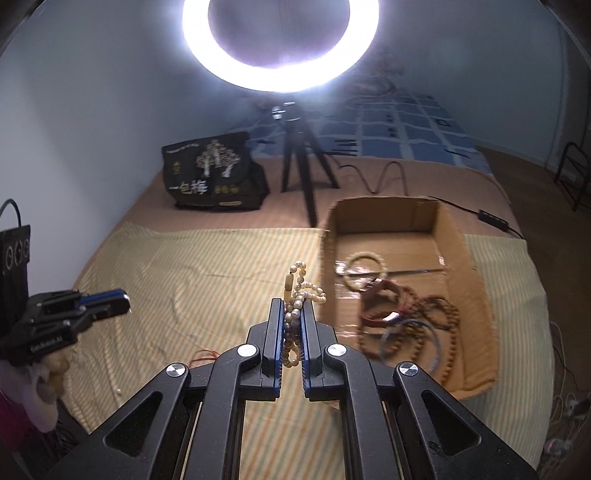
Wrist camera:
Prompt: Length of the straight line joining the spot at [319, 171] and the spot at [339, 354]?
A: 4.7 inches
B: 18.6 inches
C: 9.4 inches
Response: B

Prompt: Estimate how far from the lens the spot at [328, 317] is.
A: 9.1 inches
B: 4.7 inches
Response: A

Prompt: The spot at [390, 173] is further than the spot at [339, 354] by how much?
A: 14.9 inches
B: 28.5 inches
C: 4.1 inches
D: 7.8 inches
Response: A

